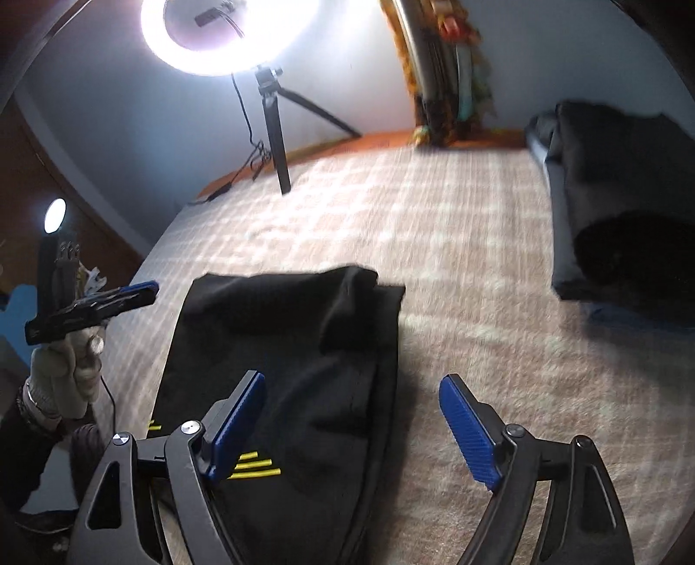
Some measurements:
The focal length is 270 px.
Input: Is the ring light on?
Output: Yes, it's lit.
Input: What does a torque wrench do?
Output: It tightens a fastener to a chosen torque so that it isn't too loose or too tight.
Input: distance from camera to point (267, 98)? No need to be exact.
Output: 12 inches
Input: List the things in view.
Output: There are folded black fabric, a stack of dark cloth, a plaid cover, a lit ring light, a small tripod, a gloved hand with a device, and gripper jaws.
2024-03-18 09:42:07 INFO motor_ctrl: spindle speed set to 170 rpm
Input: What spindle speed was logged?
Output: 170 rpm
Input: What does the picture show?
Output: A gripper with blue pads reaches over a plaid-covered surface holding folded dark cloth, with a bright ring light behind and a gloved hand holding another device at the left.
